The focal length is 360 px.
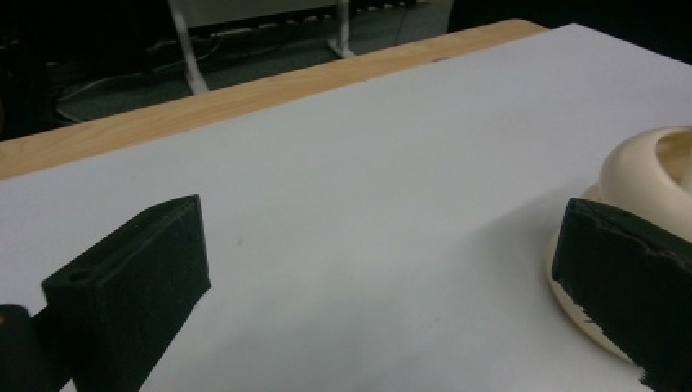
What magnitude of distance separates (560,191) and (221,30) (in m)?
2.04

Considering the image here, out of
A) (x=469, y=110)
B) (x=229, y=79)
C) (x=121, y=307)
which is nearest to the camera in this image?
(x=121, y=307)

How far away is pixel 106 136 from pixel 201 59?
1630mm

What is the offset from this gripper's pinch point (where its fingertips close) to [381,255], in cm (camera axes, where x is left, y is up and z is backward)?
(-1.4, -3.2, -12.6)

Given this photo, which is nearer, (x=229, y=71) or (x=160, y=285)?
(x=160, y=285)

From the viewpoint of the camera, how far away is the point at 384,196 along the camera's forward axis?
0.28 metres

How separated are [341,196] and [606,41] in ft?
1.66

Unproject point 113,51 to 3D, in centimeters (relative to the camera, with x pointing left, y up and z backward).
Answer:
(95.6, 59.7, -144.4)

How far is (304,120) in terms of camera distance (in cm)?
34.9

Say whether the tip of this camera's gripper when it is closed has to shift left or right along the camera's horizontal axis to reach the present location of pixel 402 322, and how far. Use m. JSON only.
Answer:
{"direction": "right", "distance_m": 0.023}

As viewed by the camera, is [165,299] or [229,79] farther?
[229,79]

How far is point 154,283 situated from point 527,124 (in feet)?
1.22

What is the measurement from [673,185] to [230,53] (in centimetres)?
199.9

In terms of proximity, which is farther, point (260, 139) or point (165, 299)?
point (260, 139)

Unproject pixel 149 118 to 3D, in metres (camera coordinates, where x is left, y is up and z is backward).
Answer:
(0.209, 0.083, -0.374)

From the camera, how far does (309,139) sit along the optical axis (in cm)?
32.7

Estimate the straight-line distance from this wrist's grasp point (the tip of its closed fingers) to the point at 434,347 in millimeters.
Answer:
120

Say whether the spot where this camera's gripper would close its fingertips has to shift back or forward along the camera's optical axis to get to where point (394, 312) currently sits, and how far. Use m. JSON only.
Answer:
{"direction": "forward", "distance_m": 0.098}

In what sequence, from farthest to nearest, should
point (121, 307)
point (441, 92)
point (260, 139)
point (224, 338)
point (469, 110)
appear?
point (441, 92)
point (469, 110)
point (260, 139)
point (224, 338)
point (121, 307)

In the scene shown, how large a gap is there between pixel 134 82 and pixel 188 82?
256 millimetres

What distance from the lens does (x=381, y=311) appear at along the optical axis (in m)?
0.21

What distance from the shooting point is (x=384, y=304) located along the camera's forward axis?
0.21 meters

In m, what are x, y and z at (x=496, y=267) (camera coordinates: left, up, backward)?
(-0.101, -0.047, -0.236)

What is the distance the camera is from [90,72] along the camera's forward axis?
1.52 m

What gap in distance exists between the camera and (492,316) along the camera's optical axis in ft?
0.69

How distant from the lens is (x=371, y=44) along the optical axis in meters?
1.98

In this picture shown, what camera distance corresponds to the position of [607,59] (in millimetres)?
470
